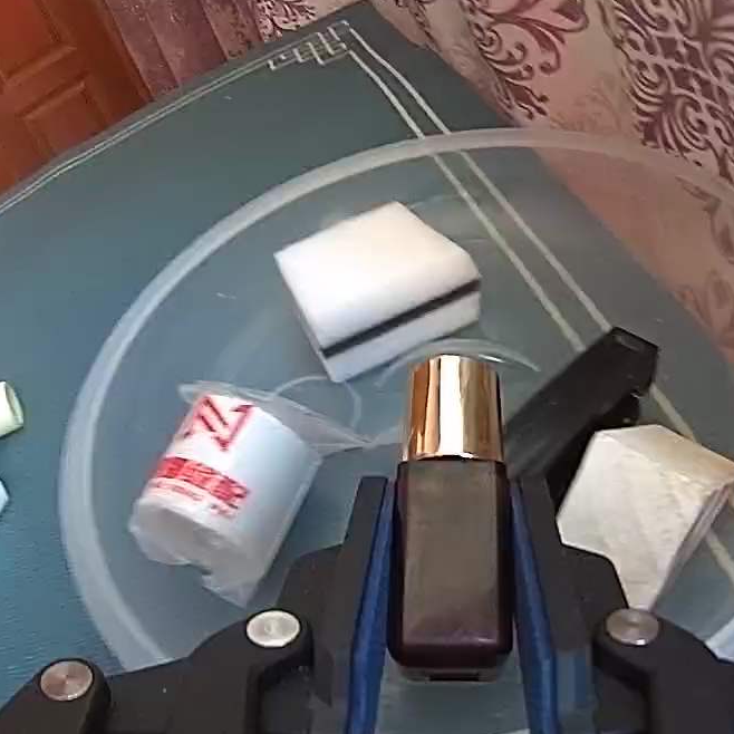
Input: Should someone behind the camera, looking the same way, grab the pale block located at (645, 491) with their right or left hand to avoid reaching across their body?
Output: right
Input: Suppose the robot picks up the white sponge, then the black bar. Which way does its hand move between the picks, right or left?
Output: right
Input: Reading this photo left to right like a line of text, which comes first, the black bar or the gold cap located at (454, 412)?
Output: the gold cap
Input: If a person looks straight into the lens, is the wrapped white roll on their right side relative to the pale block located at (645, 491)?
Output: yes
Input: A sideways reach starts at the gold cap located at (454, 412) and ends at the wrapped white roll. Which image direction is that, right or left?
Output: left
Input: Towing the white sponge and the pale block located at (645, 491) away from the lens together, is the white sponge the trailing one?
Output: no
